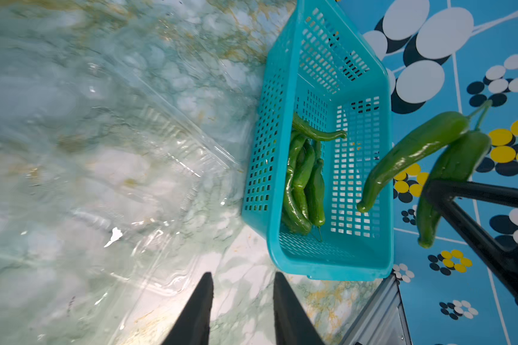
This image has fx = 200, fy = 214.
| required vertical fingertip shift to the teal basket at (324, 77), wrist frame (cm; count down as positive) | -6 |
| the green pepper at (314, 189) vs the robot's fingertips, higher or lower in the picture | higher |
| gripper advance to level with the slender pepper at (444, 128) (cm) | 9 |
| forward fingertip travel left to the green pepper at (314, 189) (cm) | 20 |
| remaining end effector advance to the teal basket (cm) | 38 |
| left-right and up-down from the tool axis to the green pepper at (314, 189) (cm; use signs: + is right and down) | (11, 7) |
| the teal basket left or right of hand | right |
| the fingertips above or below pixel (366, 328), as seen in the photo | above |
